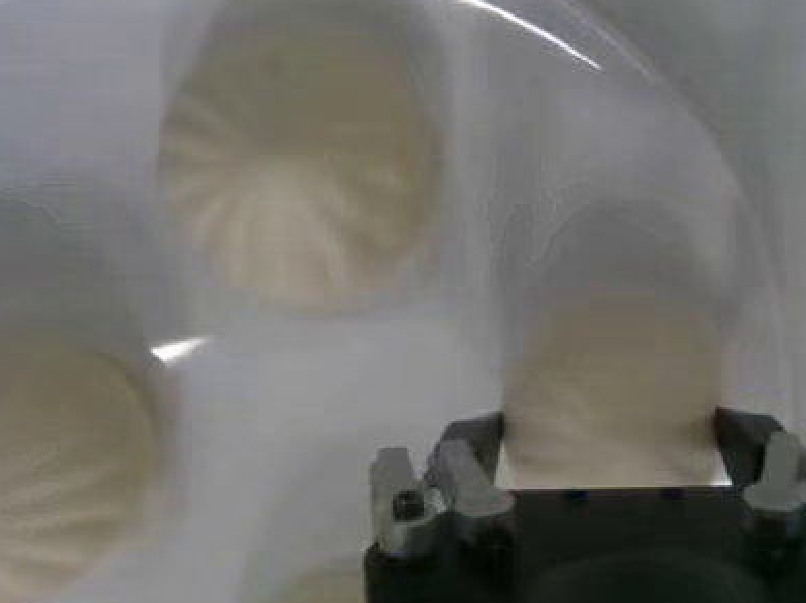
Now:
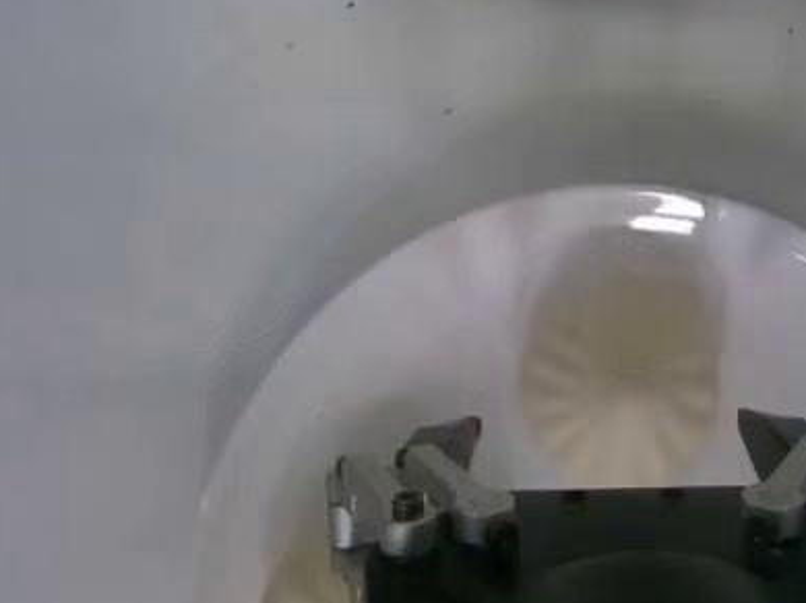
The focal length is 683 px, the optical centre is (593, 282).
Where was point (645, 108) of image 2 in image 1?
out of view
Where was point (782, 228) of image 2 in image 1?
out of view
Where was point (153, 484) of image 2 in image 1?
out of view
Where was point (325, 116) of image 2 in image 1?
out of view
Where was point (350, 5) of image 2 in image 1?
out of view
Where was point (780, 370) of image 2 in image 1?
[528, 159]
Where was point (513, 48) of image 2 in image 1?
out of view
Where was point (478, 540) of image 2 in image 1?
on the gripper
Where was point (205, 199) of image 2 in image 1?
out of view
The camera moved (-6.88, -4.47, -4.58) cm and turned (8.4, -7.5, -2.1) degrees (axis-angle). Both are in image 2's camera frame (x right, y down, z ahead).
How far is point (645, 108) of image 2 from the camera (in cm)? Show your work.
Same point in image 1: out of view, so can't triangulate
Estimated depth ≈ 29.9 cm
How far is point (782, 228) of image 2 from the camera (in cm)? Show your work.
Same point in image 1: out of view, so can't triangulate
Estimated depth ≈ 27.5 cm
